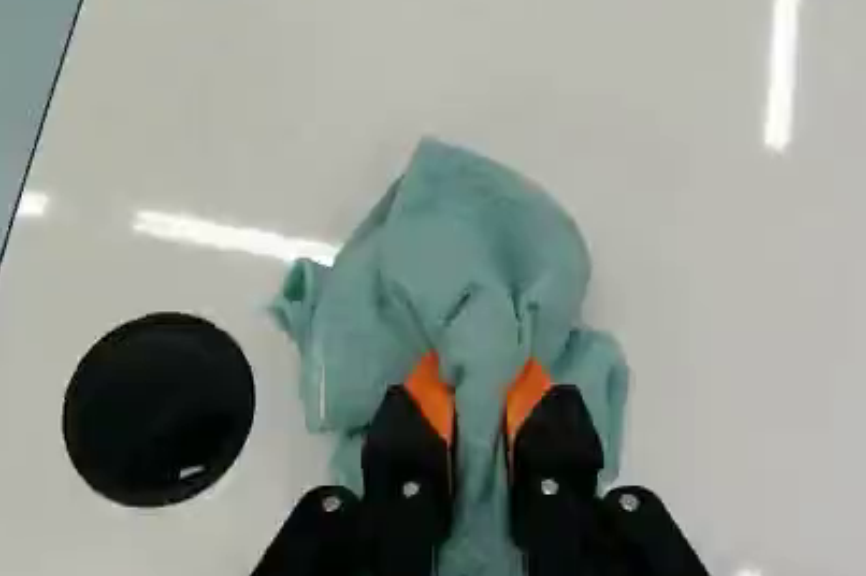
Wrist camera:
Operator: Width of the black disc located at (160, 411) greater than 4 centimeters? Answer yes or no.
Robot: yes
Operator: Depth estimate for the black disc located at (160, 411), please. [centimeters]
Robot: about 24.4 centimeters
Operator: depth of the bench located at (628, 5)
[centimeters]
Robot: about 28.8 centimeters
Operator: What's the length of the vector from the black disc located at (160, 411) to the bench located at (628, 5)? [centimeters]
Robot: about 32.5 centimeters
